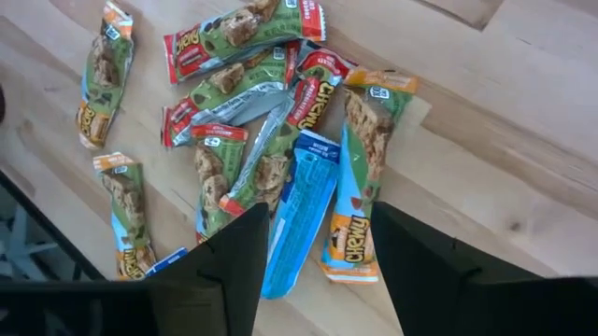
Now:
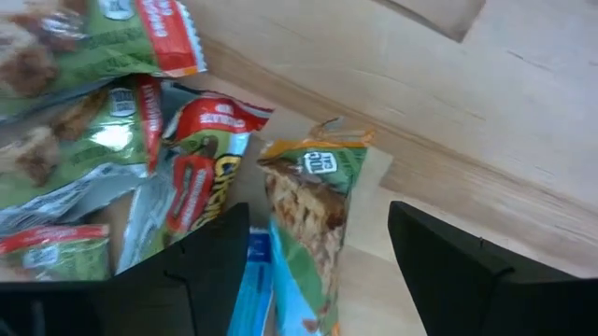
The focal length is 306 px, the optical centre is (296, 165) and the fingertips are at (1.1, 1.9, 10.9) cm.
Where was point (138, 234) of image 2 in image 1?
[265, 136]
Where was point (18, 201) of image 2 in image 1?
[212, 105]
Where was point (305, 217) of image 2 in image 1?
[364, 120]
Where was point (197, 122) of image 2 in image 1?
[315, 61]
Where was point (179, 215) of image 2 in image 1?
[294, 114]
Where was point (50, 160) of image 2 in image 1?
[238, 77]
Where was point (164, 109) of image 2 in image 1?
[299, 56]
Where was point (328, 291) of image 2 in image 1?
[372, 178]
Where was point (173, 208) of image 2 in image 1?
[291, 110]
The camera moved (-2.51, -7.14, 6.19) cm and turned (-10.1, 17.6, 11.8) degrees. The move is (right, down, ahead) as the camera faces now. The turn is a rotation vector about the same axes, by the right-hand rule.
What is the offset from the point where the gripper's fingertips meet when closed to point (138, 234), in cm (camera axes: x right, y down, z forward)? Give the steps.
Match in image 1: (265, 136)
Lens distortion: small
With the camera's turn undone = (265, 136) rotated by (10.1, -17.6, -11.8) degrees = (149, 93)
Parallax in y = 93 - 234 = -141 px
Pixels from centre = 93 - 165 = -72 px
Depth = (focal length · move down - pixels from centre · move ahead) / parallax = (306 · (-7.14) - (-72) · 6.19) / (-141) = (-2184.84 - (-445.68)) / (-141) = -1739.16 / (-141) = 12.3 cm
Right of the camera = (x - centre x) · depth / focal length = (138 - 296) · 12.3 / 306 = -6.4 cm
Down from the camera = (y - centre y) · depth / focal length = (234 - 165) · 12.3 / 306 = 2.8 cm
From the fingertips = (right, down, depth) - fingertips = (-6.4, 2.8, 12.3) - (1.1, 1.9, 10.9) = (-7.5, 0.9, 1.4) cm
If I closed now, would that point be between the fingertips? no
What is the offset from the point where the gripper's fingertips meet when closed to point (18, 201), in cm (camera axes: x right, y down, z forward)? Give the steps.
Match in image 1: (212, 105)
Lens distortion: small
With the camera's turn undone = (212, 105) rotated by (10.1, -17.6, -11.8) degrees = (70, 66)
Parallax in y = 66 - 201 = -135 px
Pixels from centre = 66 - 165 = -99 px
Depth = (focal length · move down - pixels from centre · move ahead) / parallax = (306 · (-7.14) - (-99) · 6.19) / (-135) = (-2184.84 - (-612.81)) / (-135) = -1572.03 / (-135) = 11.6 cm
Right of the camera ≈ -10.7 cm
Down from the camera ≈ 1.4 cm
From the fingertips = (right, down, depth) - fingertips = (-10.7, 1.4, 11.6) - (1.1, 1.9, 10.9) = (-11.8, -0.5, 0.7) cm
If I closed now, would that point be between the fingertips? no
